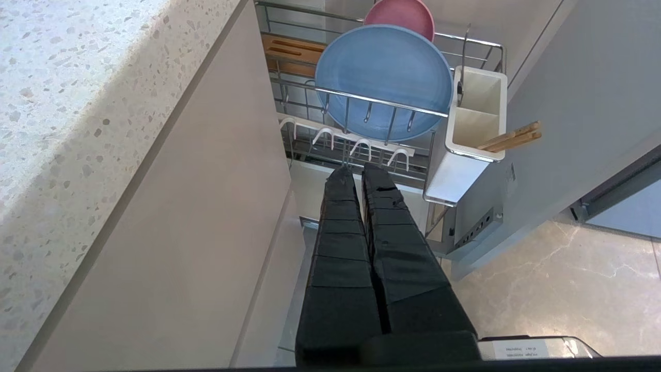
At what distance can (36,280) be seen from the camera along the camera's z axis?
126 mm

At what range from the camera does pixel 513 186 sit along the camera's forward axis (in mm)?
574

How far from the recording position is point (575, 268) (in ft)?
3.065

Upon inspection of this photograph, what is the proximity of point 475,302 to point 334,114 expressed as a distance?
2.152 feet

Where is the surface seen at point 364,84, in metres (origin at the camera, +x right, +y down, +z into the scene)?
(0.050, -0.154, 0.498)

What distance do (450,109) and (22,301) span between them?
473 millimetres

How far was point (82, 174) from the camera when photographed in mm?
135

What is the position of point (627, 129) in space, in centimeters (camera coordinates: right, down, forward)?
(30.4, -6.1, 34.2)

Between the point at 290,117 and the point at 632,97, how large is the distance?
0.447 metres

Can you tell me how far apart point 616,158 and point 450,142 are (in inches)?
6.88

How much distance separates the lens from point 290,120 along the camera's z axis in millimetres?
580

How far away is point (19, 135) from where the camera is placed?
0.124 metres

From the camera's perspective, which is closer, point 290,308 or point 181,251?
point 181,251

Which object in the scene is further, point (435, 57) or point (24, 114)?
point (435, 57)

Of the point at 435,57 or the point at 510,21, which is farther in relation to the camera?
the point at 510,21

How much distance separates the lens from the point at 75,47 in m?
0.143

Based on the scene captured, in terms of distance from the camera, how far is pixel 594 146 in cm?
38.7

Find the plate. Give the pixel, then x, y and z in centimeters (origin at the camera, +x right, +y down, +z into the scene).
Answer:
(384,77), at (7.7, -15.9, 47.9)
